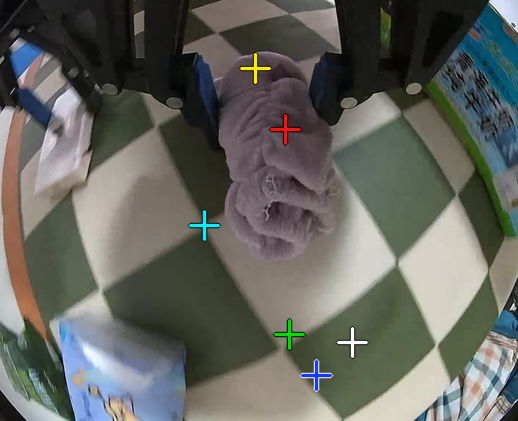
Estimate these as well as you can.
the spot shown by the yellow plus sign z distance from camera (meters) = 0.096
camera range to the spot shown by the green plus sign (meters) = 0.098
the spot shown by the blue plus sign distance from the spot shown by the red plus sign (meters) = 0.121
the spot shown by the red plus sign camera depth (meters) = 0.084
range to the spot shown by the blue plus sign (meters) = 0.092
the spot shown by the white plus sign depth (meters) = 0.096
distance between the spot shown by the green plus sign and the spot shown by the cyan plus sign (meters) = 0.069
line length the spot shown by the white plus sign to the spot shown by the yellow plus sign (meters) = 0.150
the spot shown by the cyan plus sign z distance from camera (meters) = 0.109
